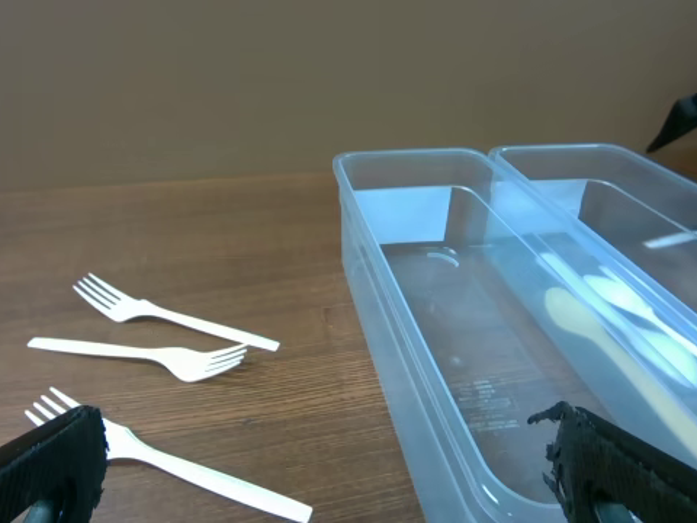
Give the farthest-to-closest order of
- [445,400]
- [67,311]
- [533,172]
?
[533,172]
[67,311]
[445,400]

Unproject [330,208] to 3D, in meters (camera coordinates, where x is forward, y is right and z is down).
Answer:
(0.523, -0.020, -0.059)

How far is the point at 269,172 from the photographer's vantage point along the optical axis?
60.0 cm

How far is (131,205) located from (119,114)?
105mm

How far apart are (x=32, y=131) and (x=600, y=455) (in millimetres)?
611

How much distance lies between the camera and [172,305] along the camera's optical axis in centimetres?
37.5

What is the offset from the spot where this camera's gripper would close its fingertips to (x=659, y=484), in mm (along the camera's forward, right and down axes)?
(-28, 48, -3)

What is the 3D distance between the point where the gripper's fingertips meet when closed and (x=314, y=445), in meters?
0.193

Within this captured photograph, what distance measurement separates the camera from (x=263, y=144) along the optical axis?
578 millimetres

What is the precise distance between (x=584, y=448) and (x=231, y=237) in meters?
0.417

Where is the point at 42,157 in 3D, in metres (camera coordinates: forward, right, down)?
(0.528, -0.352, -0.120)

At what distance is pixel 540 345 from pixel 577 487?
28.1 centimetres

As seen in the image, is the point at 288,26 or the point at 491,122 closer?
the point at 288,26

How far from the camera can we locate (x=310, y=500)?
24.5 cm

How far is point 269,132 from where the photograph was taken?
1.874 feet

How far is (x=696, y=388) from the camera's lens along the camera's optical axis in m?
0.242

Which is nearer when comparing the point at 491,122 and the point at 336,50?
the point at 336,50

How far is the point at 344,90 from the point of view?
56.3 centimetres

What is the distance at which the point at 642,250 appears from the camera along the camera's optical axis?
1.348 ft

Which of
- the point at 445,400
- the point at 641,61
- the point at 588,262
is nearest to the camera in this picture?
the point at 445,400

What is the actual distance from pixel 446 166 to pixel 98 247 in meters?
0.334

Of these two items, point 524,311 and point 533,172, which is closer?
point 524,311

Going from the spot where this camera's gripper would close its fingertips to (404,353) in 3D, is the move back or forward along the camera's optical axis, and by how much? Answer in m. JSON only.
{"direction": "forward", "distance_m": 0.132}

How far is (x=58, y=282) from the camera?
0.396 m

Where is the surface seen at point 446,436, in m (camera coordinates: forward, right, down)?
(0.181, 0.037, 0.067)

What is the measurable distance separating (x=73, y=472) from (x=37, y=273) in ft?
1.296

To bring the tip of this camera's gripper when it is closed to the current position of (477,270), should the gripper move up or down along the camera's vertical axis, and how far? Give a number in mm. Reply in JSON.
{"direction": "up", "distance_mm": 26}
